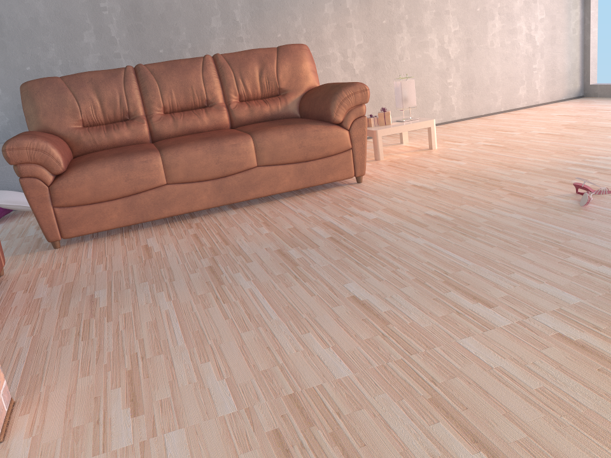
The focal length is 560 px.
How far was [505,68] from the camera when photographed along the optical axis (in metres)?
5.92

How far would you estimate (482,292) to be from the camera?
76.2 inches

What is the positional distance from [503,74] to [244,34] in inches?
110

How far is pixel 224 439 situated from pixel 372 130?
3393 millimetres

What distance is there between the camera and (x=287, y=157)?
139 inches

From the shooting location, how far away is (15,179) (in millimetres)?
4506

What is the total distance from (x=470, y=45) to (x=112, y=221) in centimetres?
413

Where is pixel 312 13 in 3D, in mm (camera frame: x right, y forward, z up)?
(67, 5138, 1962)

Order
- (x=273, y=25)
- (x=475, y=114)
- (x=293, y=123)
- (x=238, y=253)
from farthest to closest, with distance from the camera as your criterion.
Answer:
(x=475, y=114) → (x=273, y=25) → (x=293, y=123) → (x=238, y=253)

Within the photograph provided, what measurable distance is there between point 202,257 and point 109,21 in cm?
285

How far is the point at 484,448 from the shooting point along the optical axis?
3.96 ft

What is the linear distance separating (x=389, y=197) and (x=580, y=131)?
6.81 feet

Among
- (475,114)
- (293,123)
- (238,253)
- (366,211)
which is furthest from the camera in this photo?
(475,114)

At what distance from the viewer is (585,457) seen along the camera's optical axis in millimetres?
1141

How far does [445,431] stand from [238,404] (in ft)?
1.78

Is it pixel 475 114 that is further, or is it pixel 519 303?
pixel 475 114

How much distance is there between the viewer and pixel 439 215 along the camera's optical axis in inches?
112

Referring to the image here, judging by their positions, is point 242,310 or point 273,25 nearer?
point 242,310

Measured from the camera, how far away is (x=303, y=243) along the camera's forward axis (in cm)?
271

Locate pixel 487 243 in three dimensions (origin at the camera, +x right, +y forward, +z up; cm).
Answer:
(77, 238, -6)

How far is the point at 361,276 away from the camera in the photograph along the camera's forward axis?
2221 mm

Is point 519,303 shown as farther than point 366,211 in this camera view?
No

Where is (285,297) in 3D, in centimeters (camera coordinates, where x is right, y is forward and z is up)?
(-8, 213, -26)
